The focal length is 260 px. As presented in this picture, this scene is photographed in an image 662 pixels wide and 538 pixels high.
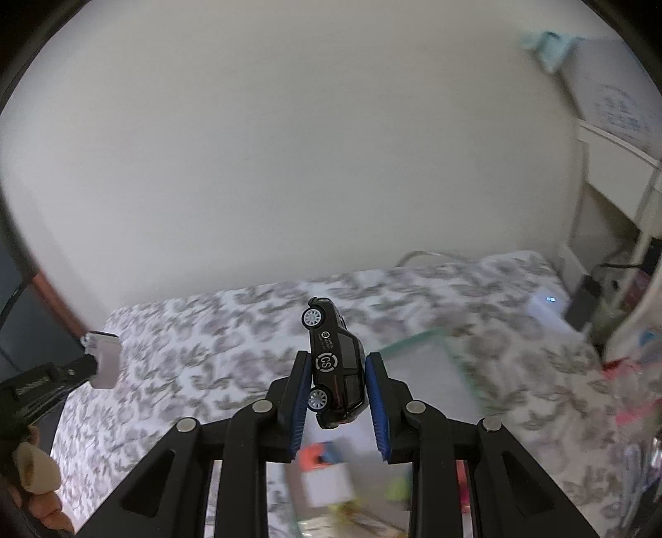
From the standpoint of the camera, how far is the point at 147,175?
392 millimetres

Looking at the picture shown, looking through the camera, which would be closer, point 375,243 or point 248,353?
point 248,353

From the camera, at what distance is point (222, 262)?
1.723 ft

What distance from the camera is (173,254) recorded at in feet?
1.716

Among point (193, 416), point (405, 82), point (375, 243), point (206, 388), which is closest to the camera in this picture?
point (405, 82)

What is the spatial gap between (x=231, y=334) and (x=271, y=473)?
265 millimetres

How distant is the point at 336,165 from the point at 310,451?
405 millimetres

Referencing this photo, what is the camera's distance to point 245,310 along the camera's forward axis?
1.554 ft

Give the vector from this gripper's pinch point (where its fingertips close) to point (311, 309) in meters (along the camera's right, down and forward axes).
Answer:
(-0.014, -0.027, 0.007)

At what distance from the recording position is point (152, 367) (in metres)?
0.424

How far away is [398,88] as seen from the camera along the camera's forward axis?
28.1cm

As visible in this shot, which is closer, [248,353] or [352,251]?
[248,353]

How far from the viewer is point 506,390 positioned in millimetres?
248

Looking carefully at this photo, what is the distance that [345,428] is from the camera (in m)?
0.274

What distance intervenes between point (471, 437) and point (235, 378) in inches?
14.74

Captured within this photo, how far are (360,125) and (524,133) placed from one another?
11.34 inches

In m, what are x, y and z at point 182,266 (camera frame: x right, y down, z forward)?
(-0.377, -0.061, 0.544)

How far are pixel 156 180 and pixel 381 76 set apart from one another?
47.0cm

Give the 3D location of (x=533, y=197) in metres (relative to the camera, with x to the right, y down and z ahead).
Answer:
(0.377, -0.179, 0.352)

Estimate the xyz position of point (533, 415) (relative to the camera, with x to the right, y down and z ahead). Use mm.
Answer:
(240, 150, 211)

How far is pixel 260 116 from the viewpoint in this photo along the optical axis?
0.325m

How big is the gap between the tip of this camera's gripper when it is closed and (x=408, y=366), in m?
0.215

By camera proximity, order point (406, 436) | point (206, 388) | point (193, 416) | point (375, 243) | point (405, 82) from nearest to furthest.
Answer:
point (406, 436)
point (405, 82)
point (193, 416)
point (206, 388)
point (375, 243)

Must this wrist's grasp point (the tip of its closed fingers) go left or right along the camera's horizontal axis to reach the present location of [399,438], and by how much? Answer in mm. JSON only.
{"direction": "right", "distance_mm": 19}

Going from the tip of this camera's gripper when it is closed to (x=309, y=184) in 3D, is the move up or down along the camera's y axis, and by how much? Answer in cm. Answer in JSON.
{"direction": "up", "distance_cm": 21.6}

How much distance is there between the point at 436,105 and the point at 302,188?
0.263 metres

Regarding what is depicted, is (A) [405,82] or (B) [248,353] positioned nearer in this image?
(A) [405,82]
